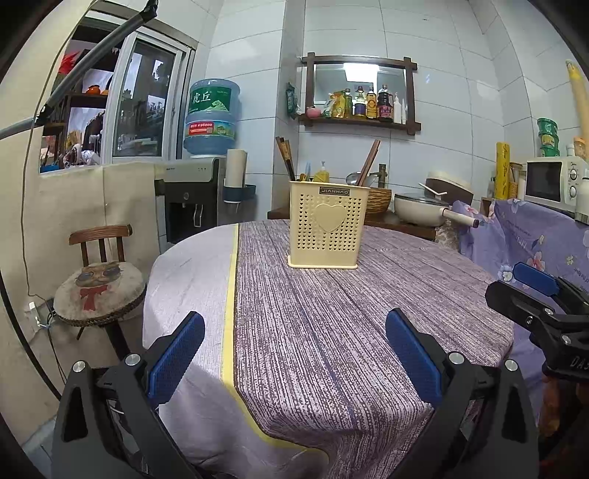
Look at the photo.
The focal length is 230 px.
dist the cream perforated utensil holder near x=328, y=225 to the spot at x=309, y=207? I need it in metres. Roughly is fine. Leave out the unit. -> 0.05
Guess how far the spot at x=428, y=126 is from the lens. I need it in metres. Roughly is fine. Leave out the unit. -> 1.10
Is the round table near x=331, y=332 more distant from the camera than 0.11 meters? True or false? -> True
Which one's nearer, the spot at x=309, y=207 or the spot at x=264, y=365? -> spot at x=264, y=365
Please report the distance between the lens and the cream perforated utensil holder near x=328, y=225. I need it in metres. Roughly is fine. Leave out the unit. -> 0.39
